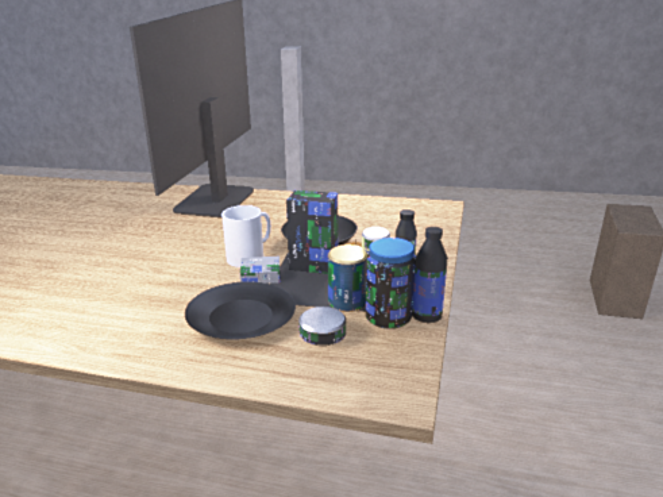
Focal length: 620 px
Prompt: closer to camera: the plate at (239, 309) or point (350, 228)?
Response: plate at (239, 309)

Prompt: what depth is the box at (311, 230) at
Answer in metres.
Response: 1.29

Prompt: Need the farther of the can at (347, 278) and point (223, 177) from the camera.
Response: point (223, 177)

Prompt: I'm wondering how far the plate at (239, 309) is from the bottle at (430, 277). Answer in metres.
Response: 0.37

Prompt: What's the z-distance of point (307, 222) from the camera, in metres?
Response: 1.28

Prompt: Does the bottle at (430, 277) sit beyond the 2 m mark from the camera? Return a boolean.
Response: false

Prompt: Is it the case that point (218, 162) lies farther from the camera than point (315, 277)? Return a boolean.
Response: true

